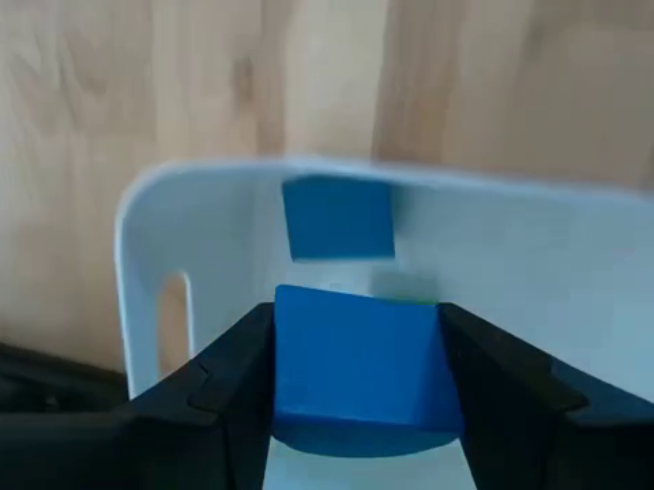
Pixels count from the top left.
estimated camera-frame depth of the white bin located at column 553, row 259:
16.9 cm
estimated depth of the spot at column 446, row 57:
15.6 cm
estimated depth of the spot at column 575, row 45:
14.7 cm
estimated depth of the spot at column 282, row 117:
17.6 cm
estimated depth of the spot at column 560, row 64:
14.9 cm
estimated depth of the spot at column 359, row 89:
16.6 cm
